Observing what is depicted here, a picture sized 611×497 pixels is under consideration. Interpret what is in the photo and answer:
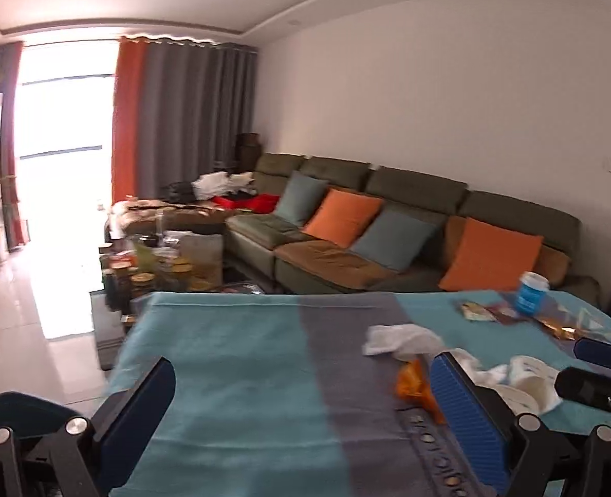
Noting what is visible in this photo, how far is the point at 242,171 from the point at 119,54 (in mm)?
2127

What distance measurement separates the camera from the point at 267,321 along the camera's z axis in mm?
416

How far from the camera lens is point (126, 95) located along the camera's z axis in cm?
281.3

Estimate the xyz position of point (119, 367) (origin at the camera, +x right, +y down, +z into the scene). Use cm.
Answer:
(-20.8, 13.0, 29.0)

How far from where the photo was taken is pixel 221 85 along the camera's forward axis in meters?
3.468

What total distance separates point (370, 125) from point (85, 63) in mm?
3265

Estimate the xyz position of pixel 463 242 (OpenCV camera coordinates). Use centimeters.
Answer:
(80.4, -4.0, 146.4)

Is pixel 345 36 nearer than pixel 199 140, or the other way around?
pixel 345 36

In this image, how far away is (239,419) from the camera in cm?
25.3

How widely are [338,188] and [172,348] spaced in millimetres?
2066

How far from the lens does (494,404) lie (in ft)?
0.236

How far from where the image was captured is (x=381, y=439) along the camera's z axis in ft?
0.797

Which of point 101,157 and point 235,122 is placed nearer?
point 101,157

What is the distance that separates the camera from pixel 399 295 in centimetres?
53.4

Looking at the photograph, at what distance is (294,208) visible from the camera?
2.405 m

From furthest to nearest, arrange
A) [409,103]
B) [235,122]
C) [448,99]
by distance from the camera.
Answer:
[235,122], [409,103], [448,99]

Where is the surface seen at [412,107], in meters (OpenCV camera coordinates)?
(0.778, -1.036, 2.055)

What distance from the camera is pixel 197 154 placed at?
11.764 ft

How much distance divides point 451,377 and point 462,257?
1528 millimetres

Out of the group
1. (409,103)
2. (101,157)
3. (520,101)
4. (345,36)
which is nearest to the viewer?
(520,101)

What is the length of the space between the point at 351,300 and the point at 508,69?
1.936 meters

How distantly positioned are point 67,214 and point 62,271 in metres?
1.310

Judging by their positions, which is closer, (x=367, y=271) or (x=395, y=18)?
(x=367, y=271)
